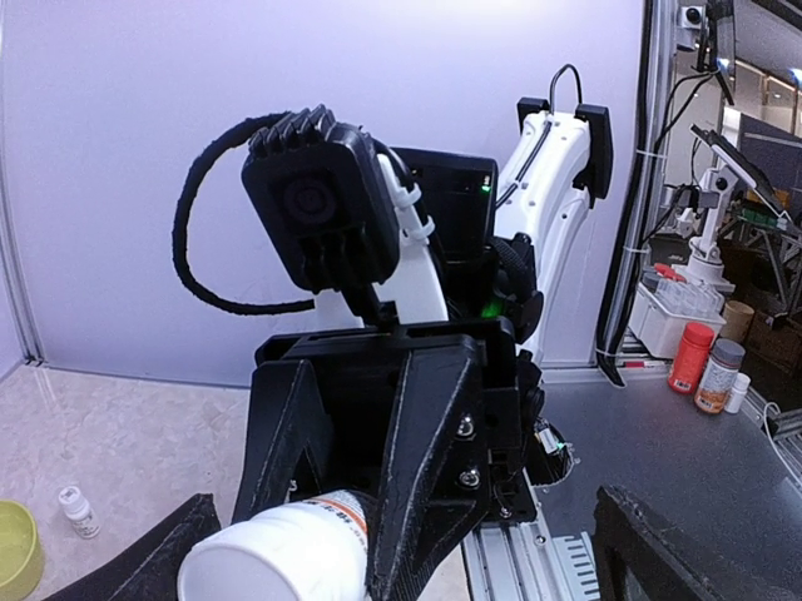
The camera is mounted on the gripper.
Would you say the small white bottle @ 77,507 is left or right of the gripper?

Left

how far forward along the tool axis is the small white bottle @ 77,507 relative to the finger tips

Roughly 5.1 inches

